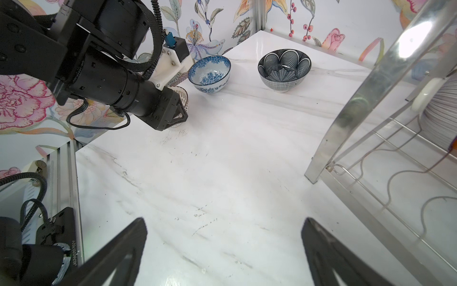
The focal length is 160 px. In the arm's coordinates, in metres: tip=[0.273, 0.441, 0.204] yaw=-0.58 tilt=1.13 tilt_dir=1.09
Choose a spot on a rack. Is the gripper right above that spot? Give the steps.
Rack: at (370, 99)
Where the gripper would land: (246, 250)
Offset right in the image ≈ 0.139 m
Offset up in the image ≈ 0.097 m
Image right, in the arm's axes = (cos(yaw), sin(yaw)) = (cos(-0.58), sin(-0.58)) = (0.836, -0.548)
Image up, in the arm's axes = (-sin(yaw), cos(yaw)) = (0.548, 0.836)
Move = offset right * image right + offset up * image up = 0.139 * (0.836, -0.548) + 0.097 * (0.548, 0.836) = (0.169, 0.005) m
New position = tip + move = (0.273, 0.441) + (0.169, 0.005) = (0.442, 0.446) m
Length of the move = sqrt(0.169^2 + 0.005^2) = 0.169 m
Lined up (within 0.02 m)? 0.169 >= 0.02, so no
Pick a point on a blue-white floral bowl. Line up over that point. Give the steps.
Blue-white floral bowl: at (210, 71)
Where the gripper would land: (246, 250)
Offset right in the image ≈ -0.063 m
Offset up in the image ≈ 0.410 m
Image right, in the arm's axes = (cos(yaw), sin(yaw)) = (cos(-0.58), sin(-0.58)) = (0.836, -0.548)
Image up, in the arm's axes = (-sin(yaw), cos(yaw)) = (0.548, 0.836)
Move = offset right * image right + offset up * image up = -0.063 * (0.836, -0.548) + 0.410 * (0.548, 0.836) = (0.172, 0.377) m
New position = tip + move = (0.273, 0.441) + (0.172, 0.377) = (0.445, 0.818) m
Length of the move = sqrt(0.172^2 + 0.377^2) = 0.414 m
Lined up already (within 0.02 m)? 0.414 >= 0.02, so no
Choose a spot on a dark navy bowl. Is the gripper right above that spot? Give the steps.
Dark navy bowl: at (284, 68)
Where the gripper would land: (246, 250)
Offset right in the image ≈ 0.138 m
Offset up in the image ≈ 0.361 m
Image right, in the arm's axes = (cos(yaw), sin(yaw)) = (cos(-0.58), sin(-0.58)) = (0.836, -0.548)
Image up, in the arm's axes = (-sin(yaw), cos(yaw)) = (0.548, 0.836)
Move = offset right * image right + offset up * image up = 0.138 * (0.836, -0.548) + 0.361 * (0.548, 0.836) = (0.313, 0.226) m
New position = tip + move = (0.273, 0.441) + (0.313, 0.226) = (0.586, 0.667) m
Length of the move = sqrt(0.313^2 + 0.226^2) = 0.386 m
Lined up (within 0.02 m)? 0.386 >= 0.02, so no
